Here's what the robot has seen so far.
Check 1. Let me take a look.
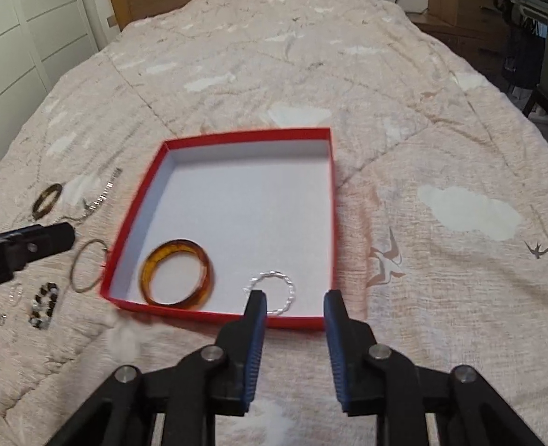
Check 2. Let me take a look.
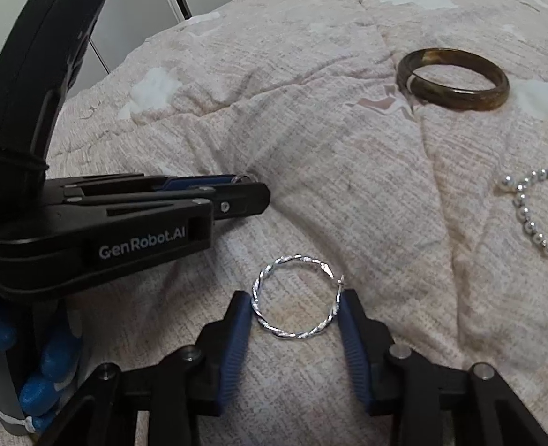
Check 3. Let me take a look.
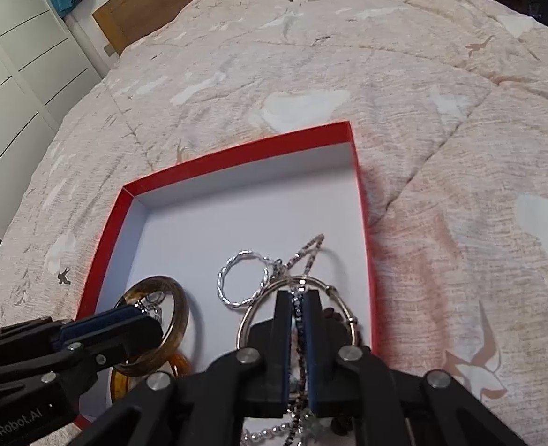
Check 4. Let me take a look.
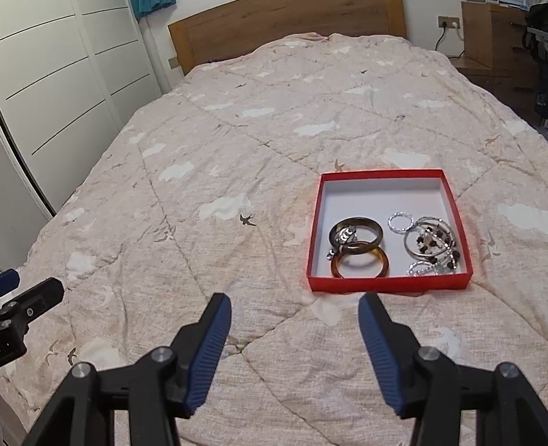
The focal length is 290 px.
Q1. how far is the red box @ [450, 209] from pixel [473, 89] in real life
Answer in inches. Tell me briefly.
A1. About 24.5 inches, straight-line.

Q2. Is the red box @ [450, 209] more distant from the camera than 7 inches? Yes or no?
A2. Yes

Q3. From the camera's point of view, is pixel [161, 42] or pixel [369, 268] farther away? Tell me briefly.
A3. My answer is pixel [161, 42].

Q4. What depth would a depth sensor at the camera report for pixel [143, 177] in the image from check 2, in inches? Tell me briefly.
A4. 5.7 inches, roughly.

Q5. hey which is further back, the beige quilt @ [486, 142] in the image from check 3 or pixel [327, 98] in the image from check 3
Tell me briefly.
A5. Pixel [327, 98] in the image from check 3 is more distant.

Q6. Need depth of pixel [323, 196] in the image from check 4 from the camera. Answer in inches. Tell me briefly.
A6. Close to 18.4 inches.

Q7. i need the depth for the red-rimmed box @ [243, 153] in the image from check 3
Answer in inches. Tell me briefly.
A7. The depth is 7.8 inches.

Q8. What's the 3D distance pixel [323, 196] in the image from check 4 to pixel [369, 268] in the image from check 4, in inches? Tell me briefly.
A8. About 6.1 inches apart.

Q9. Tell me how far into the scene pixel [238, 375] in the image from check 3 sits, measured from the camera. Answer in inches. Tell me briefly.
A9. Pixel [238, 375] in the image from check 3 sits about 2.8 inches away.

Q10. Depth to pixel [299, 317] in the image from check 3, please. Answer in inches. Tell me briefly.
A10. I'd say 4.4 inches.

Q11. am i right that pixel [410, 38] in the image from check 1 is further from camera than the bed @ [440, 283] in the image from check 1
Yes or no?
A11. Yes

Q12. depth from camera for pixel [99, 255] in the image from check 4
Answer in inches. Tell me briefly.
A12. Looks like 20.4 inches.

